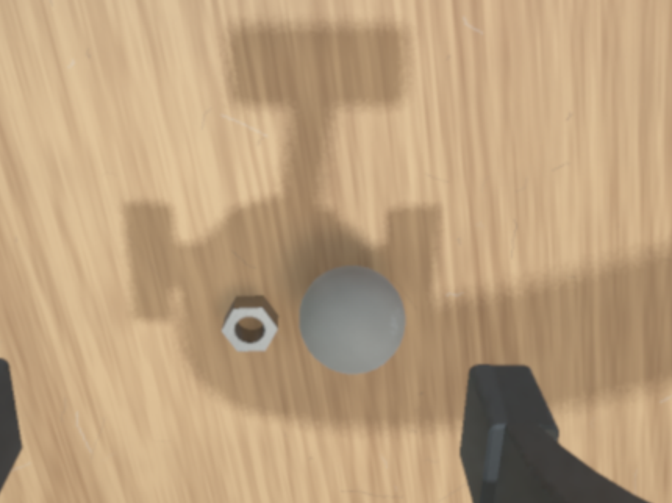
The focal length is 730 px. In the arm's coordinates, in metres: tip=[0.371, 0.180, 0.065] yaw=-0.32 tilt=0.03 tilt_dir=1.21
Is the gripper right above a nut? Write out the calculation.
Nut: at (244, 335)
Going straight down, the gripper lands at: (274, 139)
Gap right in the image ~ -0.012 m
Gap up in the image ~ -0.081 m
Image right, in the arm's axes = (cos(yaw), sin(yaw)) = (cos(-0.32), sin(-0.32)) = (0.949, -0.315)
Image up, in the arm's axes = (-sin(yaw), cos(yaw)) = (0.315, 0.949)
Move = gap right * image right + gap up * image up = -0.012 * (0.949, -0.315) + (-0.081) * (0.315, 0.949) = (-0.037, -0.073) m
Target = tip + move = (0.371, 0.180) + (-0.037, -0.073) = (0.334, 0.107) m
Length of the move = sqrt((-0.037)**2 + (-0.073)**2) = 0.082 m
Lined up (within 0.02 m)? 0.082 >= 0.02, so no
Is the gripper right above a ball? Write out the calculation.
Ball: at (352, 319)
Going straight down, the gripper lands at: (274, 139)
Gap right in the image ~ 0.028 m
Gap up in the image ~ -0.054 m
Image right, in the arm's axes = (cos(yaw), sin(yaw)) = (cos(-0.32), sin(-0.32)) = (0.949, -0.315)
Image up, in the arm's axes = (-sin(yaw), cos(yaw)) = (0.315, 0.949)
Move = gap right * image right + gap up * image up = 0.028 * (0.949, -0.315) + (-0.054) * (0.315, 0.949) = (0.010, -0.060) m
Target = tip + move = (0.371, 0.180) + (0.010, -0.060) = (0.381, 0.120) m
Length of the move = sqrt(0.010**2 + (-0.060)**2) = 0.061 m
Lined up (within 0.02 m)? 0.061 >= 0.02, so no
